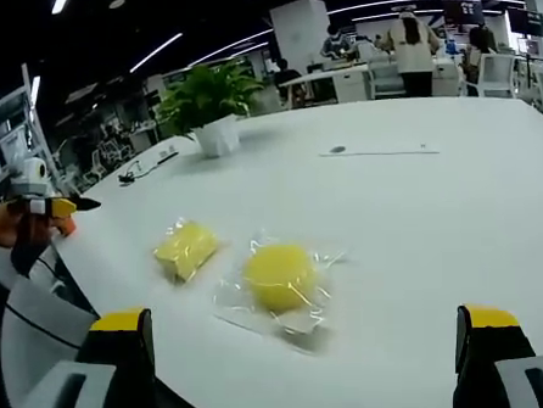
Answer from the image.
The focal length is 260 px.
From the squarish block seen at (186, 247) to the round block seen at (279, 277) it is eighteen centimetres.
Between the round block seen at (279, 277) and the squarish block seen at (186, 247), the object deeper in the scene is the squarish block.
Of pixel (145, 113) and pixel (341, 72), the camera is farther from pixel (145, 113).
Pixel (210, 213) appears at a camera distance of fifty-four centimetres.
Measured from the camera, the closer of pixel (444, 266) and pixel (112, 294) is pixel (444, 266).
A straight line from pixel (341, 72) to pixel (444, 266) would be three hundred seven centimetres long.
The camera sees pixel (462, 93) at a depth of two hundred five centimetres.
